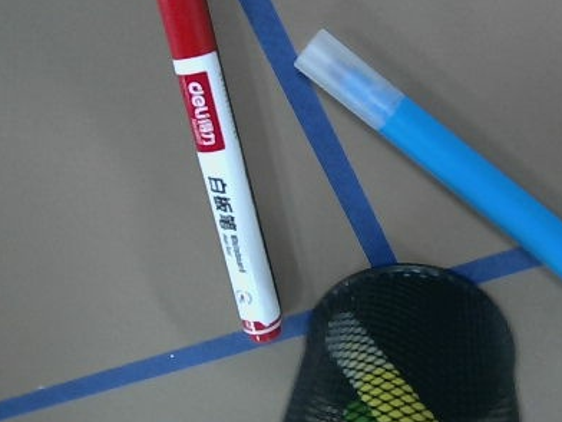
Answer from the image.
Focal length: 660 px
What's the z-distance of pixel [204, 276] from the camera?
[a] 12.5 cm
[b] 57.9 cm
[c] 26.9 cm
c
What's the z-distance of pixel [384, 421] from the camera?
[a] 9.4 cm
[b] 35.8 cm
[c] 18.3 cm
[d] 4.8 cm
c
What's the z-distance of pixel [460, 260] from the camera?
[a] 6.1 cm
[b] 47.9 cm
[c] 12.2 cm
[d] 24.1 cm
d
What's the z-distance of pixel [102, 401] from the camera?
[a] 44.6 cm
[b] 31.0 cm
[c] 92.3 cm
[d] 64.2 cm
b
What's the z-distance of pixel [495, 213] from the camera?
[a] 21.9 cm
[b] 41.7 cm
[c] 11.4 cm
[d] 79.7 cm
a
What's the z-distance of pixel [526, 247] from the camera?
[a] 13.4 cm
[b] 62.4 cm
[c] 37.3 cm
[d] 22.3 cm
d
